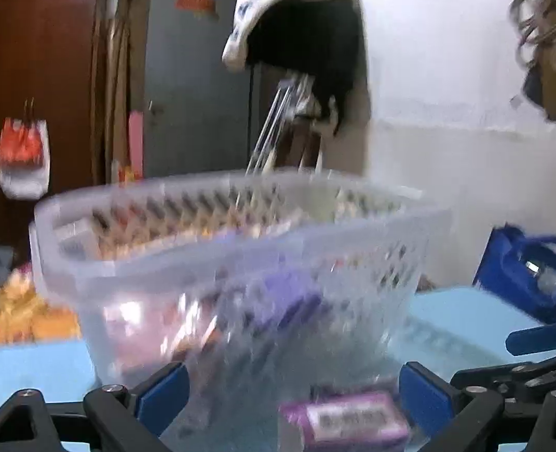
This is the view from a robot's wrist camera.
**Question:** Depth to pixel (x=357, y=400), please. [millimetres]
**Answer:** 184 millimetres

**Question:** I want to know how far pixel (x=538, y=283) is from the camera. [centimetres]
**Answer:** 60.0 centimetres

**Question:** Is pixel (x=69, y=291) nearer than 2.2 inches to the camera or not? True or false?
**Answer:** False

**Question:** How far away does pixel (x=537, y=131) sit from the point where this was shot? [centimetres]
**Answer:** 69.9 centimetres

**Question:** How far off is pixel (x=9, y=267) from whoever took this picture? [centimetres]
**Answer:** 113.3 centimetres

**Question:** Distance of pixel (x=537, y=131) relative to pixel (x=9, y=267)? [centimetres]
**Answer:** 162.0 centimetres

